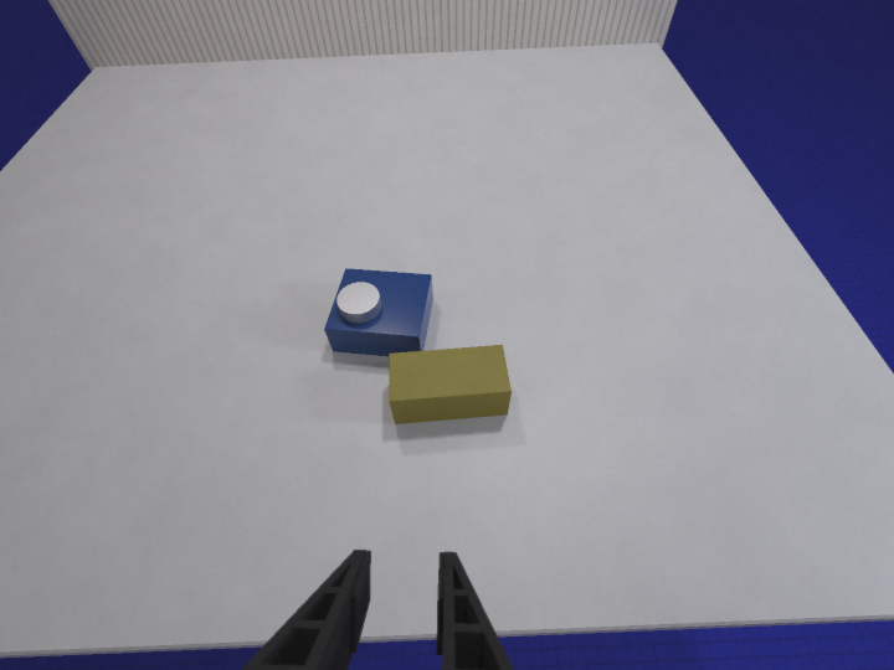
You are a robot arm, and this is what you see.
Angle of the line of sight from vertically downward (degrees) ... 36 degrees
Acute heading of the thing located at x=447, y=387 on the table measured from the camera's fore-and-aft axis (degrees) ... 87 degrees
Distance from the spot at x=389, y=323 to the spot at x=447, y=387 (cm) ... 9.2 centimetres
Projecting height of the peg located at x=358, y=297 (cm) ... 1.4 centimetres
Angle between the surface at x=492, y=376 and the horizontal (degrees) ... 0 degrees
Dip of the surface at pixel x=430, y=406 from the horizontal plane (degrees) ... 90 degrees
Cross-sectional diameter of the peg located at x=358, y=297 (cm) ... 4.0 centimetres
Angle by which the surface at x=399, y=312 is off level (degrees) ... 0 degrees
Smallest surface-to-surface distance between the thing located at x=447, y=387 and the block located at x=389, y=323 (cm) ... 1.9 centimetres
